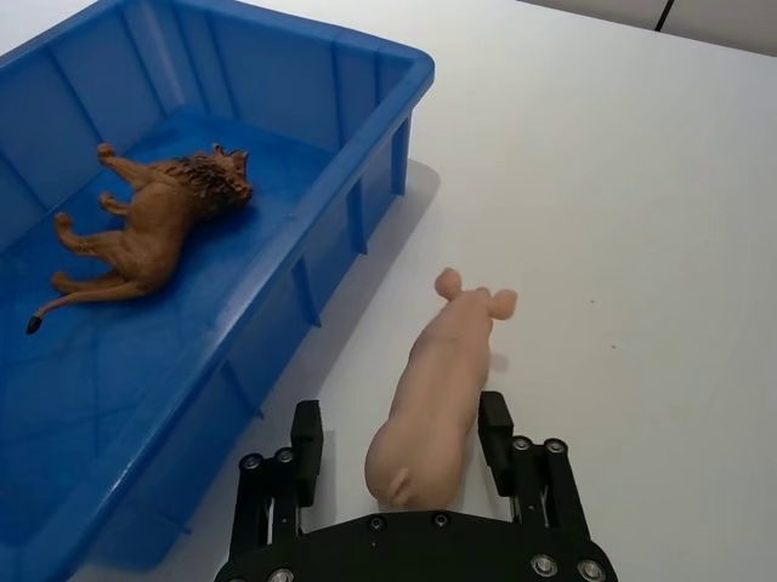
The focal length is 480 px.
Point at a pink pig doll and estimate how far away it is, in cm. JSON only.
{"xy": [440, 382], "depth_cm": 15.8}
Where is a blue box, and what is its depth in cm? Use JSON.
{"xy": [352, 206], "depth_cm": 21.3}
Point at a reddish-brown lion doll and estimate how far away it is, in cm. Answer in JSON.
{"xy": [151, 223], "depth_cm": 22.0}
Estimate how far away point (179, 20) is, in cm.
27.0
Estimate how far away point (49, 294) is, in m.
0.23
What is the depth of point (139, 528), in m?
0.14
